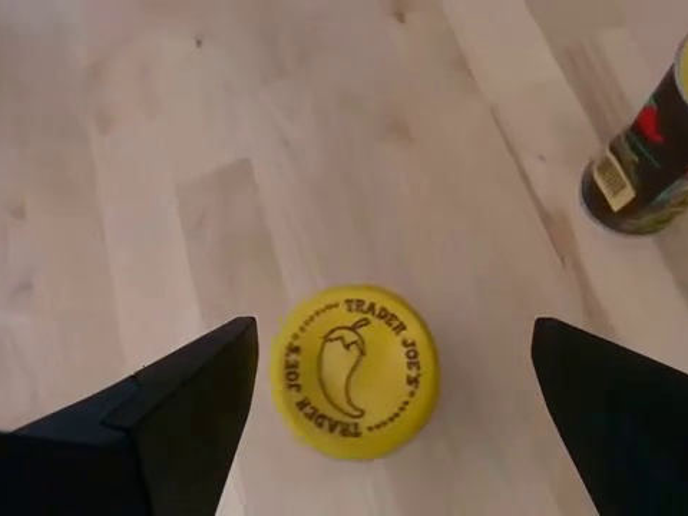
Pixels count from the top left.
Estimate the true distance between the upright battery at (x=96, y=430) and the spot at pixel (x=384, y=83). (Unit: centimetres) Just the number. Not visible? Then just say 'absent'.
absent

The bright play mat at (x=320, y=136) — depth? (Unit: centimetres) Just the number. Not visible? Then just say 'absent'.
absent

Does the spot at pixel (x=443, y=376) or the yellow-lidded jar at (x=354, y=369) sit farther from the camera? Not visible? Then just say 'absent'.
spot at pixel (x=443, y=376)

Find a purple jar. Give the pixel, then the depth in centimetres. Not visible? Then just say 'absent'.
absent

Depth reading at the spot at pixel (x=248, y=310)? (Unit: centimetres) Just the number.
25

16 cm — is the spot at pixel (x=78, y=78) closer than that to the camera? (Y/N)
N

